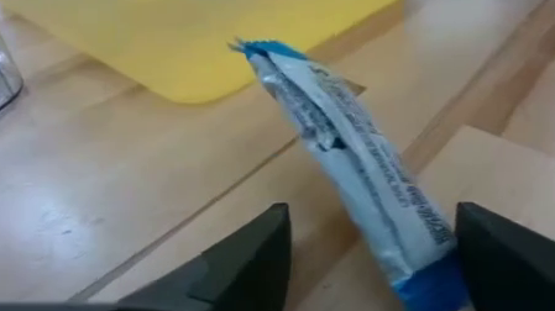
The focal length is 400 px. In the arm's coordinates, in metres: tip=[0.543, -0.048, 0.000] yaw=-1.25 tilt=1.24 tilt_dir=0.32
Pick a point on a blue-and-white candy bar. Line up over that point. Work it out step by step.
Blue-and-white candy bar: at (355, 165)
Where the gripper would land: (375, 220)
Offset right in the image ≈ -0.006 m
Offset up in the image ≈ -0.001 m
Image right, in the arm's axes = (cos(yaw), sin(yaw)) = (cos(-1.25), sin(-1.25)) = (0.315, -0.949)
Image up, in the arm's axes = (-sin(yaw), cos(yaw)) = (0.949, 0.315)
Move = offset right × image right + offset up × image up = -0.006 × (0.315, -0.949) + (-0.001) × (0.949, 0.315) = (-0.003, 0.005) m
New position = tip + move = (0.543, -0.048) + (-0.003, 0.005) = (0.540, -0.043) m
Length of the move = √((-0.003)² + 0.005²) = 0.006 m
Lined up to begin with (within 0.02 m)? 0.006 < 0.02, so yes
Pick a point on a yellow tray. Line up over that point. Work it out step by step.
Yellow tray: at (187, 0)
Where the gripper would land: (375, 220)
Offset right in the image ≈ -0.060 m
Offset up in the image ≈ 0.059 m
Image right, in the arm's axes = (cos(yaw), sin(yaw)) = (cos(-1.25), sin(-1.25)) = (0.315, -0.949)
Image up, in the arm's axes = (-sin(yaw), cos(yaw)) = (0.949, 0.315)
Move = offset right × image right + offset up × image up = -0.060 × (0.315, -0.949) + 0.059 × (0.949, 0.315) = (0.037, 0.076) m
New position = tip + move = (0.543, -0.048) + (0.037, 0.076) = (0.580, 0.028) m
Length of the move = √(0.037² + 0.076²) = 0.085 m
Lined up to begin with (within 0.02 m)? 0.085 ≥ 0.02, so no
